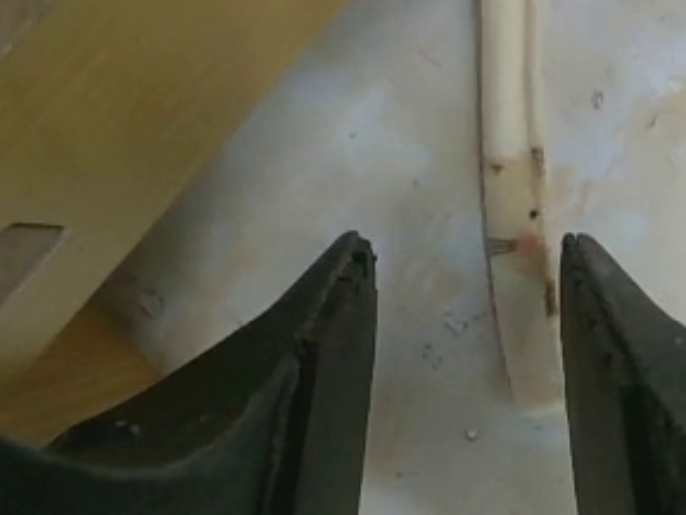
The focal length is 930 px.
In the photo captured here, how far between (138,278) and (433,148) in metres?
0.060

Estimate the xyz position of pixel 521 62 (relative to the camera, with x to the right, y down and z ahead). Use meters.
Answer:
(0.032, -0.034, 0.160)

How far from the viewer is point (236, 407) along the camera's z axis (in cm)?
8.6

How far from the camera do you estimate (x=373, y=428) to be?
0.553 feet

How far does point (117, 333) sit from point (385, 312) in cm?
4.9

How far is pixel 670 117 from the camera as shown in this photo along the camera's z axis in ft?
0.508

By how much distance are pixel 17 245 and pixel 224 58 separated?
0.095 feet

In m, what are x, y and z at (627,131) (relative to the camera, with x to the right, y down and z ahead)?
(0.050, -0.022, 0.157)

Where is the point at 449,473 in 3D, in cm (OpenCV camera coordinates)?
(1.9, 3.7, 16.5)

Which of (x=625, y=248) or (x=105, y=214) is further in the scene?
(x=625, y=248)

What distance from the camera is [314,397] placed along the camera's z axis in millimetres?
95

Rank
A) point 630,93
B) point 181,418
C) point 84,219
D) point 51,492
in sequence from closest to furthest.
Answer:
1. point 51,492
2. point 181,418
3. point 84,219
4. point 630,93

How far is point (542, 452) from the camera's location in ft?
0.530

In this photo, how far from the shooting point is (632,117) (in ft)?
0.513

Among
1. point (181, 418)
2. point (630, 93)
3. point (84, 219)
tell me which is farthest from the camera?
point (630, 93)

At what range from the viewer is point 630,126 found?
0.513ft

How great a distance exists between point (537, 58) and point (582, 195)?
0.026m

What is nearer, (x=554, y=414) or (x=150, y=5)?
(x=150, y=5)

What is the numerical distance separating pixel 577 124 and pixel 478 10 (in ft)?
0.090

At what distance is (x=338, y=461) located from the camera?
114 mm

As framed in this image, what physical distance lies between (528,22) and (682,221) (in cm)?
4.4

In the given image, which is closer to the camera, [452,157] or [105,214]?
[105,214]

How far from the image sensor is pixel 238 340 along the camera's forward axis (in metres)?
0.105
